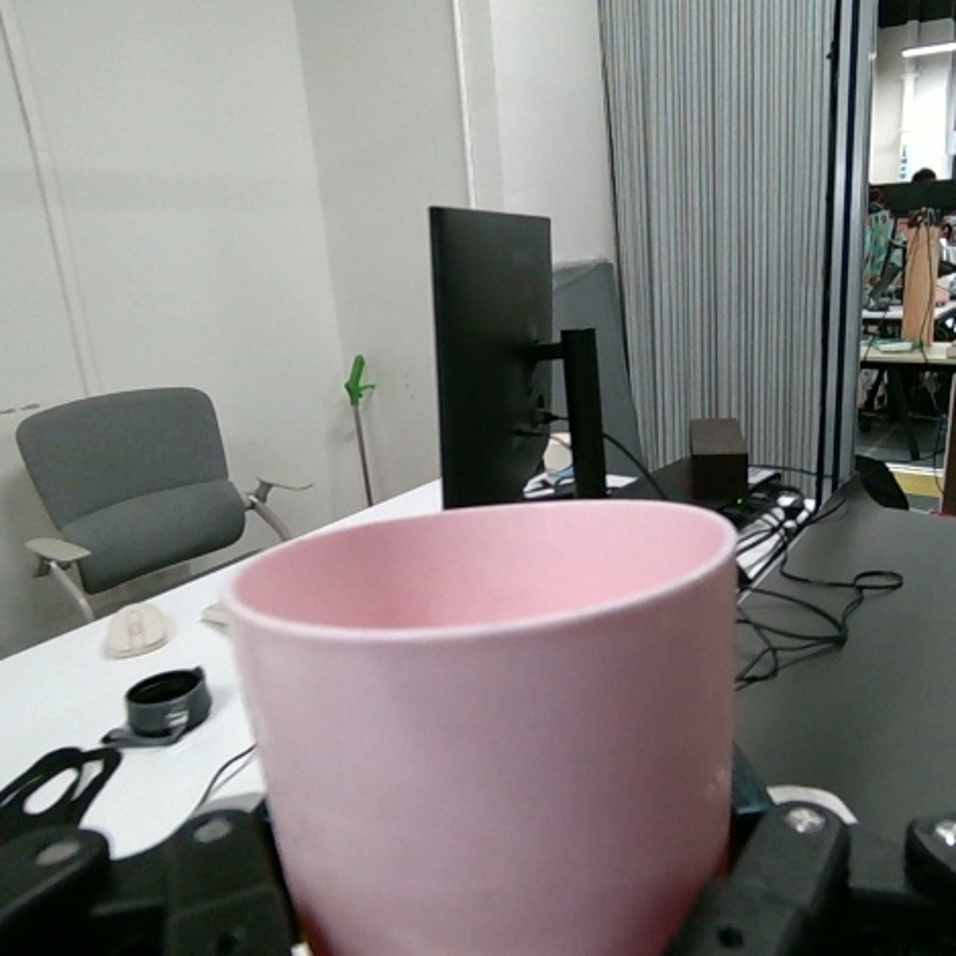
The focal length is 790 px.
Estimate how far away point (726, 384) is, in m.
2.529
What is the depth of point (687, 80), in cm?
232.8
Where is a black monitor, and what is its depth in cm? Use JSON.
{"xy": [492, 355], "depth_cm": 80.0}
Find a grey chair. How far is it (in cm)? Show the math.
Position in the image: (129, 488)
Opposite edges: (114, 393), (183, 561)
Span in the image = sqrt((183 - 114)^2 + (561 - 393)^2) = 182 px
Physical span ≈ 43.8 cm
Distance = focal length * physical span / span in the image = 790 * 43.8 / 182 = 190.1 cm
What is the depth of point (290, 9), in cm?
234.6
